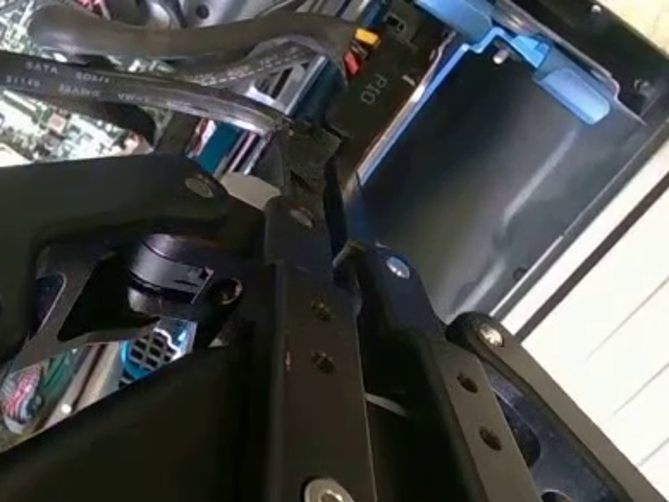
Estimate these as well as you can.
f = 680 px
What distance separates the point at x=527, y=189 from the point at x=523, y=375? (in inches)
~3.7 inches
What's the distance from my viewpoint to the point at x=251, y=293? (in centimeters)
~9.7 centimeters
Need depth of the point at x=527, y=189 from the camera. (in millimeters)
~194 millimeters
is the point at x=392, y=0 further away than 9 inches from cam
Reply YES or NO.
NO
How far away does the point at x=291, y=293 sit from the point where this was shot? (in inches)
~3.7 inches
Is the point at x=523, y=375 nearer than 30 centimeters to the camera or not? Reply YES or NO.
YES
